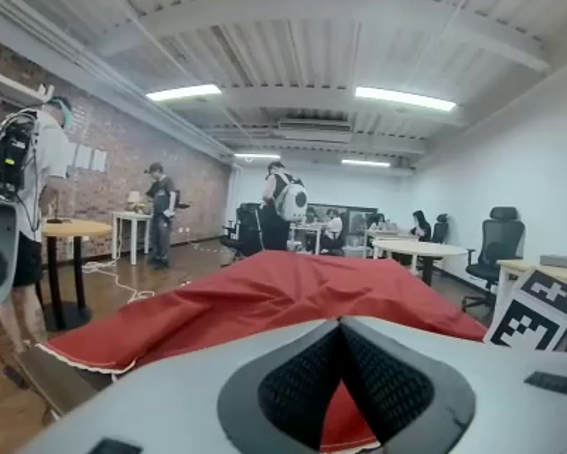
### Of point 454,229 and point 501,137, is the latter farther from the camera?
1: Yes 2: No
2

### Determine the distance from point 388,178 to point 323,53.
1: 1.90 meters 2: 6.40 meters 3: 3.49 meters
3

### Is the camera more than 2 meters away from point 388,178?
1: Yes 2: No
1

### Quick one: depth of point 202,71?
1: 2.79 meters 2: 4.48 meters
1

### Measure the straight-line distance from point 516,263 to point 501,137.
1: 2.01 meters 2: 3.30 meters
1

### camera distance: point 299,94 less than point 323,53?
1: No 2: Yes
1

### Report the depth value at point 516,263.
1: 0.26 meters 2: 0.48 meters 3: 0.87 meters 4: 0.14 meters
3

